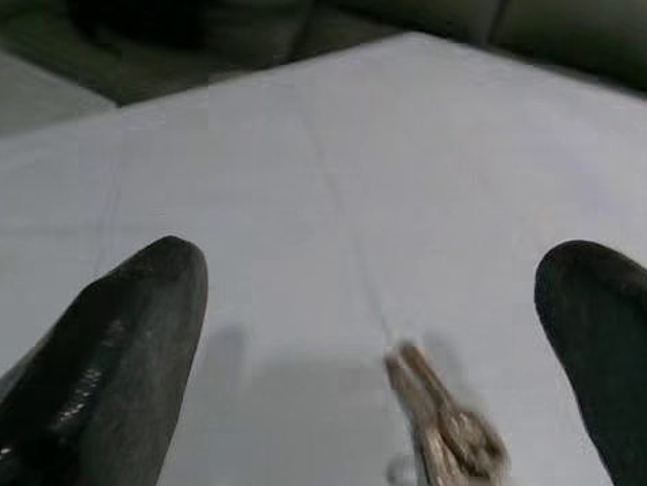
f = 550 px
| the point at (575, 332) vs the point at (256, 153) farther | the point at (256, 153) |
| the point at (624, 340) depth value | 7.4 centimetres |
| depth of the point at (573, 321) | 9.1 centimetres |
